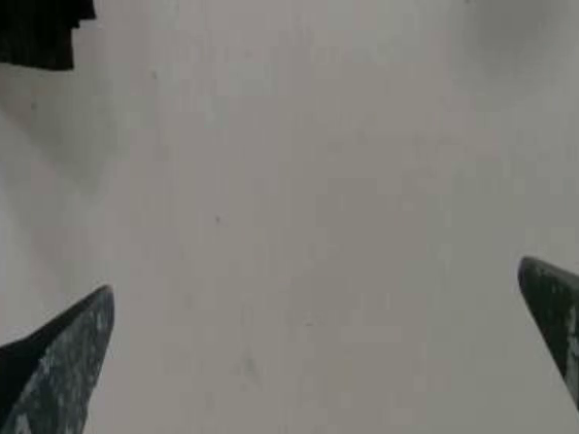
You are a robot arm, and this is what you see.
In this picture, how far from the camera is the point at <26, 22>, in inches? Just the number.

12.5

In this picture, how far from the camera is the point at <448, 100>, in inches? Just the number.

16.6

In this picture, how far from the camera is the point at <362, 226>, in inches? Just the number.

17.8

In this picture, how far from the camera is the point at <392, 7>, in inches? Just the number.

15.7

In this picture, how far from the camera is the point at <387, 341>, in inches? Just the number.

19.3

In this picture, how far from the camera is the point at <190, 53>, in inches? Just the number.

16.0

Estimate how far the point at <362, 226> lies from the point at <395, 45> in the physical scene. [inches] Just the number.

4.8

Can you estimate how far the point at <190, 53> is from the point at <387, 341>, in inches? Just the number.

10.8

